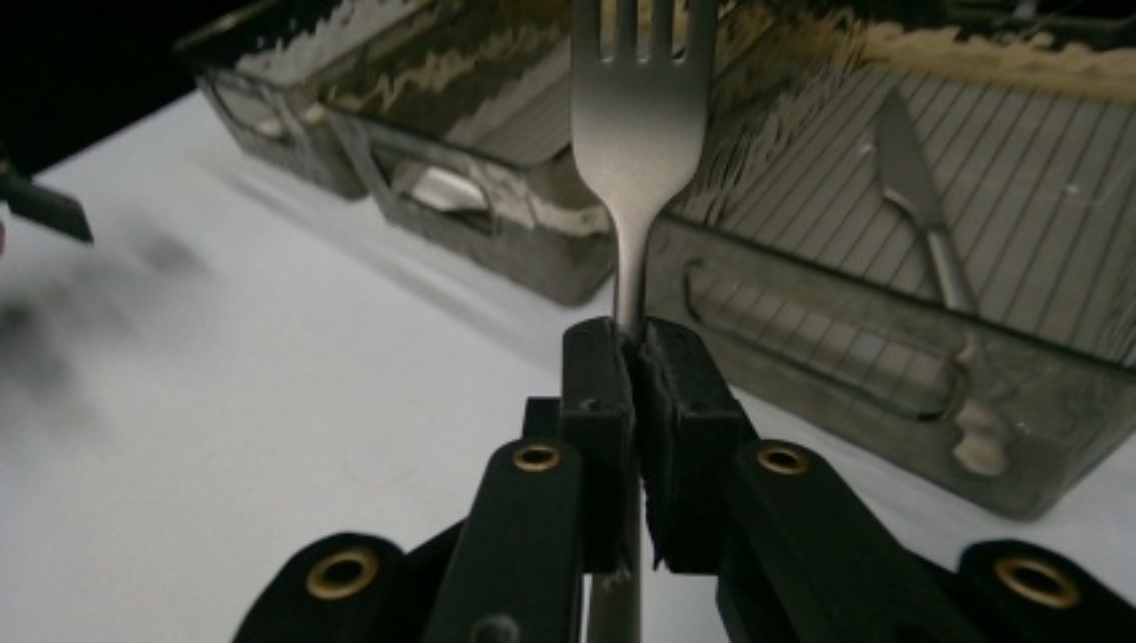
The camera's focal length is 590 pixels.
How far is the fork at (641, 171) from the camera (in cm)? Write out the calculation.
Real span ≈ 1.7 cm
Edges: (580, 171), (695, 171)
Span in pixels = 695 - 580 = 115 px
Distance from the camera = focal length × real span / span in pixels = 590 × 1.7 / 115 = 8.7 cm
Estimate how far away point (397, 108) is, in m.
0.336
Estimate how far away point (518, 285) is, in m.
0.279
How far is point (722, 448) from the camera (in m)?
0.071
